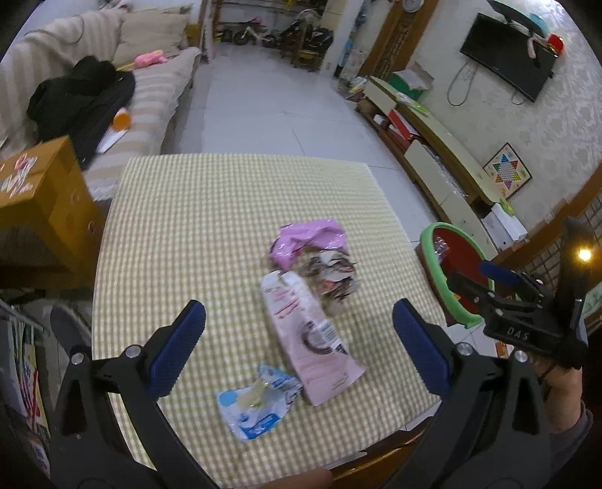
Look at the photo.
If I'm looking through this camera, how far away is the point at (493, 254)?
about 936 mm
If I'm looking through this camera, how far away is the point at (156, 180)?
about 343 mm
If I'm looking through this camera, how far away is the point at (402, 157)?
about 1528 mm
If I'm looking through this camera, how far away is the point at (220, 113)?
about 1340 mm
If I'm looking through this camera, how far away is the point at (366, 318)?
about 310 mm
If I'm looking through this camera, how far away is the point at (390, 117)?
about 1561 mm
